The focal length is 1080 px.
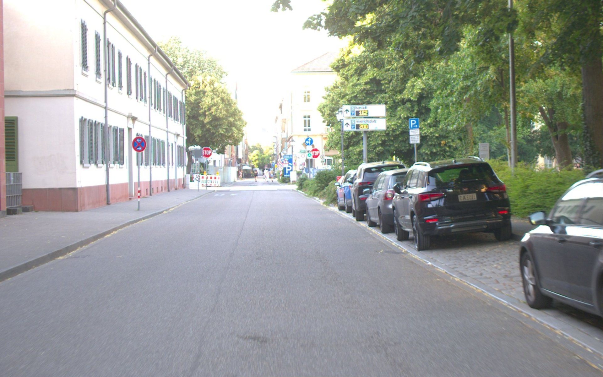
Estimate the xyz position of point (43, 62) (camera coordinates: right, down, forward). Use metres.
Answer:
(-8.69, -4.11, 36.53)

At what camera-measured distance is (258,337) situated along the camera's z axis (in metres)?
9.76

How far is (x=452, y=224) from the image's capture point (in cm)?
1947

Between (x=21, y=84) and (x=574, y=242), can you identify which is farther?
(x=21, y=84)

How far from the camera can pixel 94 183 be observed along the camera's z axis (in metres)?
38.0

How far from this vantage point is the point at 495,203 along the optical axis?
64.1 ft

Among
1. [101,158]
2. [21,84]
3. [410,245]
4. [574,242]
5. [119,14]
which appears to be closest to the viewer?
[574,242]

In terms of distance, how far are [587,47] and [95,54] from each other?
2177cm

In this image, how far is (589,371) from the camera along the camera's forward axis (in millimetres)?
8221

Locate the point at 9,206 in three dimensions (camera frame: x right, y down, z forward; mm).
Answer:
(-8556, 635, 31803)

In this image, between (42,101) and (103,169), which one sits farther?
(103,169)

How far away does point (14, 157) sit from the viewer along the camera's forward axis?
106 ft

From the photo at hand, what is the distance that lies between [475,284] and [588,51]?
9.16 meters

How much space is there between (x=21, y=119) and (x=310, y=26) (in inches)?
831

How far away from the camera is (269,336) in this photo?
32.1 feet

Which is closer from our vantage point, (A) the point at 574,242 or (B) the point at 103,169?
(A) the point at 574,242

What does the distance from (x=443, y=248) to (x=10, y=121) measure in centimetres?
1661

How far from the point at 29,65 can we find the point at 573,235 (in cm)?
2914

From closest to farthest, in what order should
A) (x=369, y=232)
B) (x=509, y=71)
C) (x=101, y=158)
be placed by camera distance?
(x=369, y=232) → (x=509, y=71) → (x=101, y=158)

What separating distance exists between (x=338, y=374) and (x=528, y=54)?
23426 millimetres

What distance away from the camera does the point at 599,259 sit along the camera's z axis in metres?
9.20

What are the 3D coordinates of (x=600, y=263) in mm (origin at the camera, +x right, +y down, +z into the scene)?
(2566, 669, 9183)

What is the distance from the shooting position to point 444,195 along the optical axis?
1957cm
